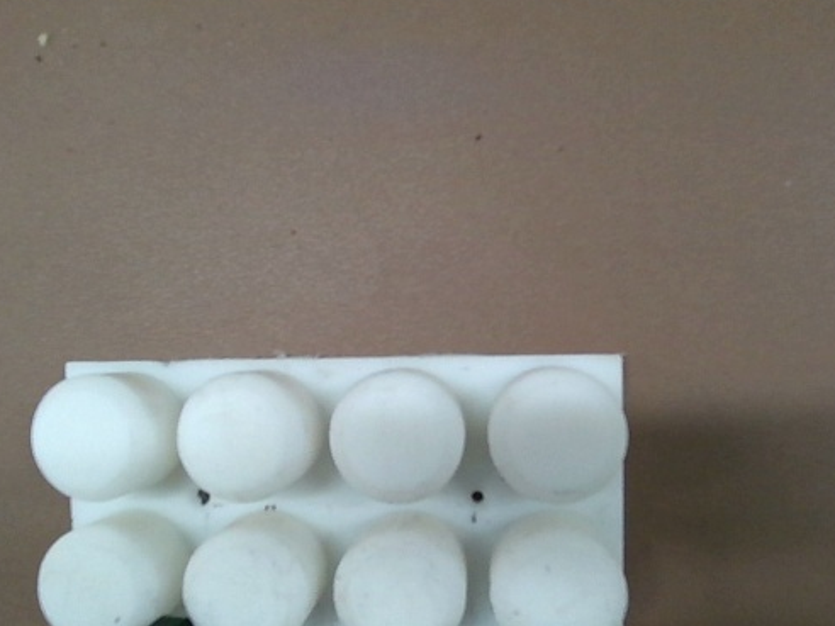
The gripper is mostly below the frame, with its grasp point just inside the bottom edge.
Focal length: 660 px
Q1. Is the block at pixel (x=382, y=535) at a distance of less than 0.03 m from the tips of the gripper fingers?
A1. No.

